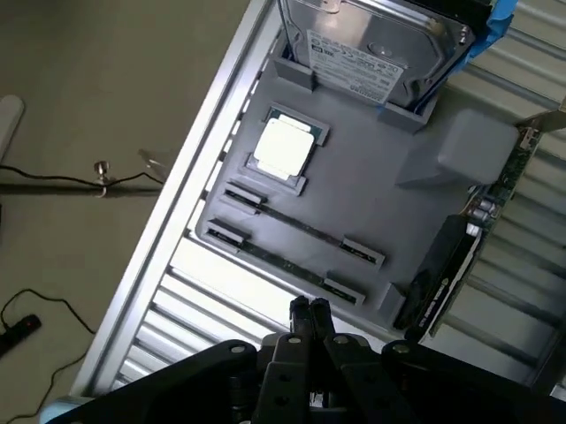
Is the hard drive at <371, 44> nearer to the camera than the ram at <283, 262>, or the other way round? hard drive
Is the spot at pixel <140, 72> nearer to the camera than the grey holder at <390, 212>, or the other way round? grey holder at <390, 212>
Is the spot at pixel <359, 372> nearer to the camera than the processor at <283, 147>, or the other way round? spot at pixel <359, 372>
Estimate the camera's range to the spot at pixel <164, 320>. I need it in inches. 13.0
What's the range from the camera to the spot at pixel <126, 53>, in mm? 1193
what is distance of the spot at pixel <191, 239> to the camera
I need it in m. 0.328
